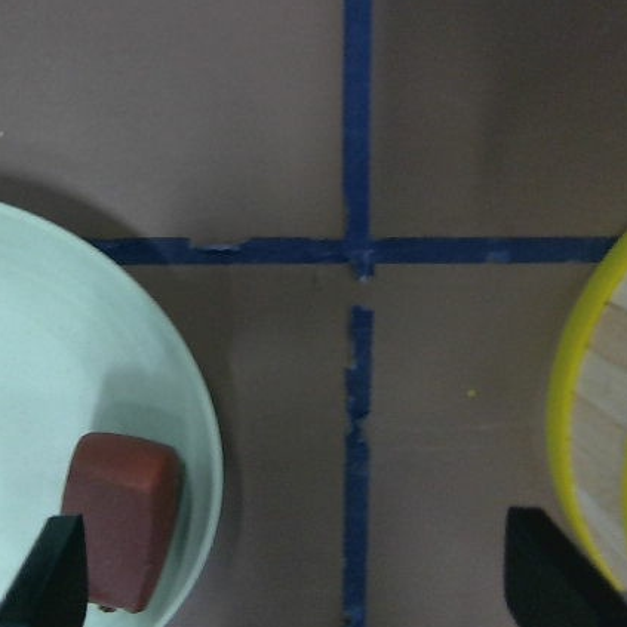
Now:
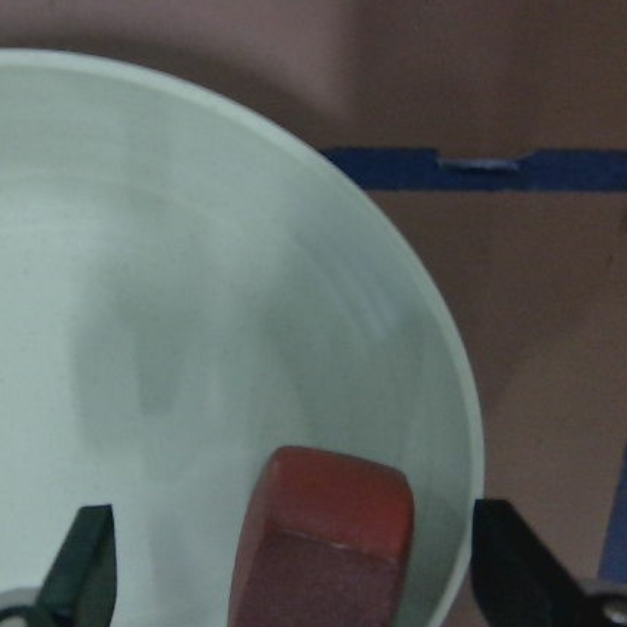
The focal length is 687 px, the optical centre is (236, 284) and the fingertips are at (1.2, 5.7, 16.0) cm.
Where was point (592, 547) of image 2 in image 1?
[336, 511]
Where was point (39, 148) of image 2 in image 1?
out of view
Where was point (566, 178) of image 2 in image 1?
[273, 255]
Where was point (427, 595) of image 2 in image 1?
[199, 533]
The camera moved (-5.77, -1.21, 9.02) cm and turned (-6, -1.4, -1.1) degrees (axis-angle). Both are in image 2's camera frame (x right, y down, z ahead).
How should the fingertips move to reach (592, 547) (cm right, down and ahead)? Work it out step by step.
In image 1: (336, 511)
Lens distortion: small
Corrected for the turn = (336, 511) rotated by (6, 1.4, 1.1) degrees = (347, 436)
Disparity in x = 347 - 592 = -245 px
Pixels from centre = 347 - 236 = 111 px
Depth = (focal length * move right - pixels from centre * move ahead) / disparity = (687 * (-5.77) - 111 * 9.02) / (-245) = (-3963.99 - 1001.22) / (-245) = -4965.21 / (-245) = 20.3 cm
Right of the camera = (x - centre x) * depth / focal length = (592 - 236) * 20.3 / 687 = 10.5 cm
Down from the camera = (y - centre y) * depth / focal length = (547 - 284) * 20.3 / 687 = 7.8 cm
From the fingertips = (right, down, depth) - fingertips = (10.5, 7.8, 20.3) - (1.2, 5.7, 16.0) = (9.3, 2.1, 4.3) cm
Between the fingers? no
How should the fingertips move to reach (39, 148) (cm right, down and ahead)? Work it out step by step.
In image 1: out of view, so can't triangulate
Depth by eye: about 15.0 cm
Right of the camera = (x - centre x) * depth / focal length = (39 - 236) * 15.0 / 687 = -4.3 cm
Down from the camera = (y - centre y) * depth / focal length = (148 - 284) * 15.0 / 687 = -3.0 cm
From the fingertips = (right, down, depth) - fingertips = (-4.3, -3.0, 15.0) - (1.2, 5.7, 16.0) = (-5.5, -8.7, -1.0) cm
Between the fingers? no
